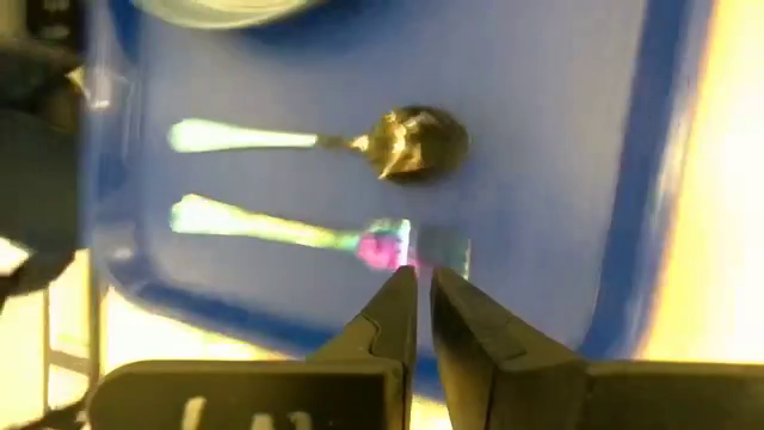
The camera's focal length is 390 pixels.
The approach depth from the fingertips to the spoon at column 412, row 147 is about 0.09 m.
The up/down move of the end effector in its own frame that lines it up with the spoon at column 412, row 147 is 0.02 m up.
